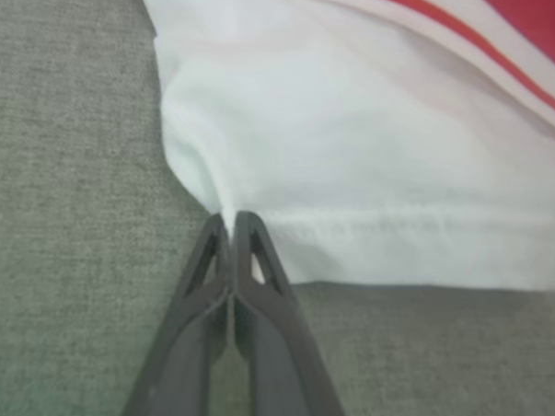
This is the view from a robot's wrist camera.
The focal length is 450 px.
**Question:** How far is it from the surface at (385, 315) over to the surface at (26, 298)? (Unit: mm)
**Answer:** 84 millimeters.

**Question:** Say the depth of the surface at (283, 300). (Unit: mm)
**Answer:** 80 millimeters.

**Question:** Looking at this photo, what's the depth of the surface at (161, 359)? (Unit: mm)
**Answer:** 67 millimeters.

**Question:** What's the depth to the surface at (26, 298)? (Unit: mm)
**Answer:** 90 millimeters.

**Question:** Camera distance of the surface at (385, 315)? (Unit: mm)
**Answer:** 113 millimeters.

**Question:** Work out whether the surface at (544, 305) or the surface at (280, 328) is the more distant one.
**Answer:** The surface at (544, 305).

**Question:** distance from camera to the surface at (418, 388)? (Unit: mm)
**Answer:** 109 millimeters.

